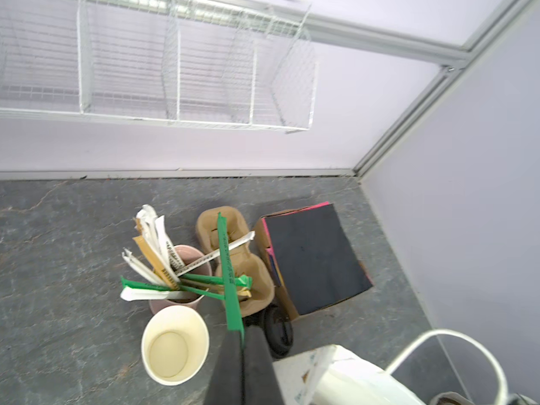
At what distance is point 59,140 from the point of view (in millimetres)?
533

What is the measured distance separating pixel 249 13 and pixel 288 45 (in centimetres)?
9.1

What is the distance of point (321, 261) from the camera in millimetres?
660

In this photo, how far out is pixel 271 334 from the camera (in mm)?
538

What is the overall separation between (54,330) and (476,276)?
0.851m

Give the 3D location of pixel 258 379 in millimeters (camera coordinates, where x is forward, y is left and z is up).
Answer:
(74, 3, -41)

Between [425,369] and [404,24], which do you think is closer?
[404,24]

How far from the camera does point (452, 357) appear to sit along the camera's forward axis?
2.515ft

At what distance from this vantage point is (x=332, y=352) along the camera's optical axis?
0.341 meters

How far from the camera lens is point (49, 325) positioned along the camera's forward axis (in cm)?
44.7

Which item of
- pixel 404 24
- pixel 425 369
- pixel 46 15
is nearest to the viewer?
pixel 46 15

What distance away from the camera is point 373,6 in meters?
0.529

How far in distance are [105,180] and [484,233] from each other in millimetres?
848

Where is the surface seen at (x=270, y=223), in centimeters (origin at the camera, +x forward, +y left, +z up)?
(65.1, 0.4, -4.2)

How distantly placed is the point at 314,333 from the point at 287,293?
10.7cm

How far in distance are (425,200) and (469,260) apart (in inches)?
6.22

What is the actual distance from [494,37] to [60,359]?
996 millimetres

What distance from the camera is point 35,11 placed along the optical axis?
0.360 meters

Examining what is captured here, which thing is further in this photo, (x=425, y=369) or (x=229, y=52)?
(x=425, y=369)

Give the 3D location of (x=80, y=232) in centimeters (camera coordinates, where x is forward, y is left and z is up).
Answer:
(53.8, 37.7, -5.6)

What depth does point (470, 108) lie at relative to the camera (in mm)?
707

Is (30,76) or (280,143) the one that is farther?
(280,143)

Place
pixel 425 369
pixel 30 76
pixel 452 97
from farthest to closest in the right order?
pixel 452 97, pixel 425 369, pixel 30 76
